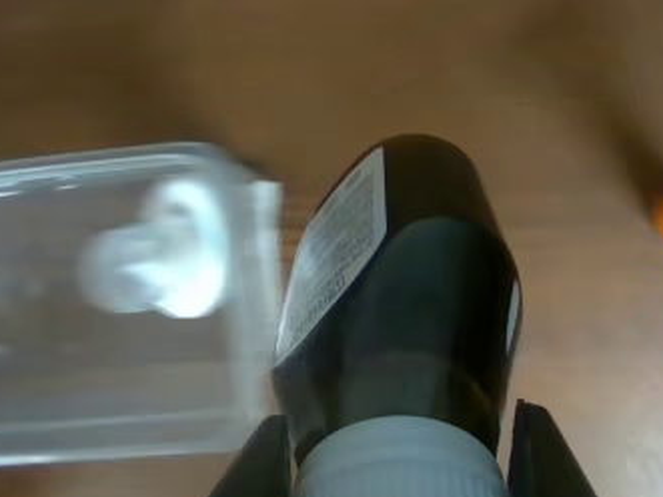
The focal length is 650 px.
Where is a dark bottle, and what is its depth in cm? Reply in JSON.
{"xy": [403, 295], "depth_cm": 10.1}
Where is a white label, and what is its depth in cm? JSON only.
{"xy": [345, 231], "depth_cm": 12.4}
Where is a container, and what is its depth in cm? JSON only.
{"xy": [7, 313], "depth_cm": 39.4}
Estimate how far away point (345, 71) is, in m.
0.358
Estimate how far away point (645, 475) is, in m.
0.358
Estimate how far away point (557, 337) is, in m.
0.357
